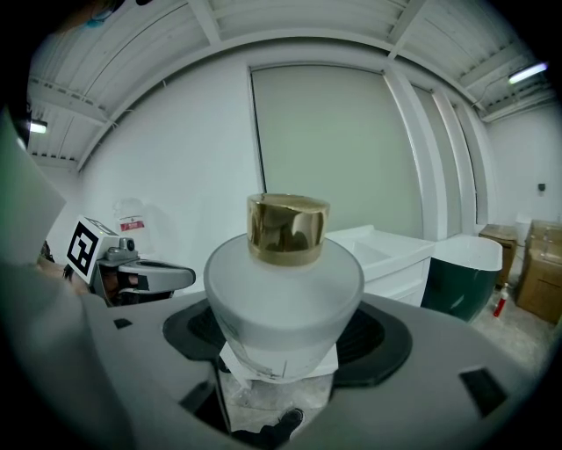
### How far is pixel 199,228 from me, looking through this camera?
Estimated at 88.5 cm.

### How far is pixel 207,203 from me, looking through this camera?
Estimated at 86.4 cm.

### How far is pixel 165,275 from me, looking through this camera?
Estimated at 13.7 cm.

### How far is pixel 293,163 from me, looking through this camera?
Estimated at 97.8 cm.

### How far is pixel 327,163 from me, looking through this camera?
Estimated at 97.1 cm.

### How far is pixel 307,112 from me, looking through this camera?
Estimated at 93.6 cm.

